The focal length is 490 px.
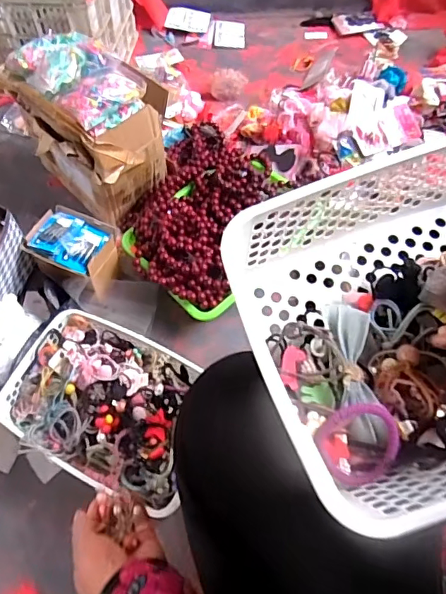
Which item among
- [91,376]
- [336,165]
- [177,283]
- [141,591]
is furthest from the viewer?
[336,165]

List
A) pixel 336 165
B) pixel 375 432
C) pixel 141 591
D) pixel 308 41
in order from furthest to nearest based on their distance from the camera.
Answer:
pixel 308 41 → pixel 336 165 → pixel 141 591 → pixel 375 432

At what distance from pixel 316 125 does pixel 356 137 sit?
0.085 metres

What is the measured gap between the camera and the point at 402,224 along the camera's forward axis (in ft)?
1.383

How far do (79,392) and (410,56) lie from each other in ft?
4.008

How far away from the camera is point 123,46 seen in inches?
50.41

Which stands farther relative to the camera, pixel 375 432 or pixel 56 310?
pixel 56 310

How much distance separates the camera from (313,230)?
0.389 metres

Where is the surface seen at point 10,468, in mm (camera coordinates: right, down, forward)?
(-320, 249, 767)

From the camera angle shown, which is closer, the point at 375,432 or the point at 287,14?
the point at 375,432

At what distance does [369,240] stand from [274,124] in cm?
71.0

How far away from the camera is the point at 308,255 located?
409 millimetres

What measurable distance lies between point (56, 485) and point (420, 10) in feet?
4.899

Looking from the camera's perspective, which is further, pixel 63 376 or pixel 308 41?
pixel 308 41

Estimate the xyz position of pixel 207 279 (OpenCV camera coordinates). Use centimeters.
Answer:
(-2.6, -3.4, 81.1)

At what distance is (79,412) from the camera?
2.270 ft

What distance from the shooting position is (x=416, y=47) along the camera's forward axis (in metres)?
1.306

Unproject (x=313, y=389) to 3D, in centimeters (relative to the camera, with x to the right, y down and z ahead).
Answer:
(6.1, 6.0, 36.2)

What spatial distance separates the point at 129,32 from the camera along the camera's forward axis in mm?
1296

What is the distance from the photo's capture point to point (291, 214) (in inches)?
13.51

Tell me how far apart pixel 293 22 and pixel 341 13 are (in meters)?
0.144

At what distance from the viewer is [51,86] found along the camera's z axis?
737 mm

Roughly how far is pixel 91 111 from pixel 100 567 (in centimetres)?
61.3
